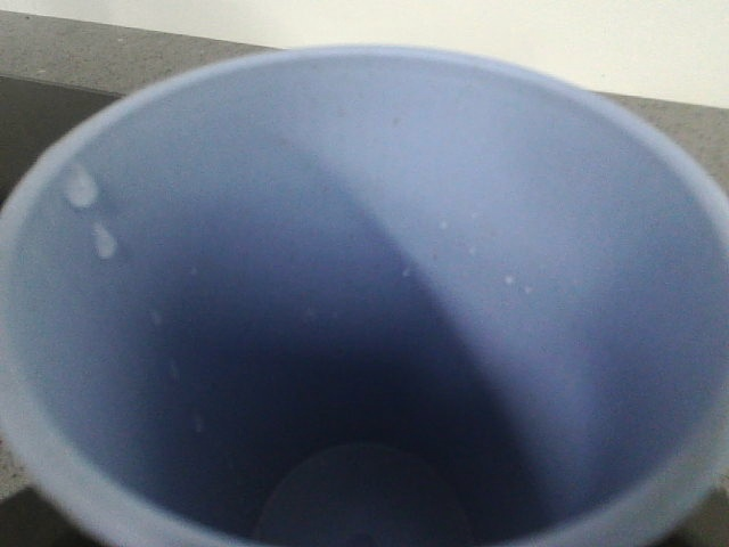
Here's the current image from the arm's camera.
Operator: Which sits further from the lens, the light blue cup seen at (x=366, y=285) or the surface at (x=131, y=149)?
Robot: The light blue cup seen at (x=366, y=285)
